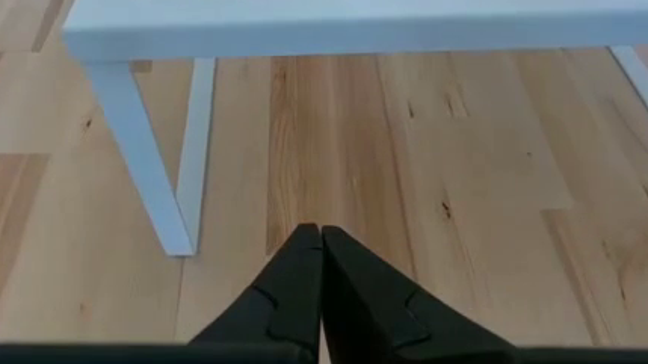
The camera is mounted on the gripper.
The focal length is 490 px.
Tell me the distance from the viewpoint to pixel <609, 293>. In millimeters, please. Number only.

263

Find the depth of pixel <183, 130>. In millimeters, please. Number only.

306

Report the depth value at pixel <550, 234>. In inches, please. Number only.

11.0

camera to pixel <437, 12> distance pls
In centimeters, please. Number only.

14.1

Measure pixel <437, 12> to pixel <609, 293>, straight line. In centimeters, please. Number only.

19.4

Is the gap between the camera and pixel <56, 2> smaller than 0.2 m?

No.

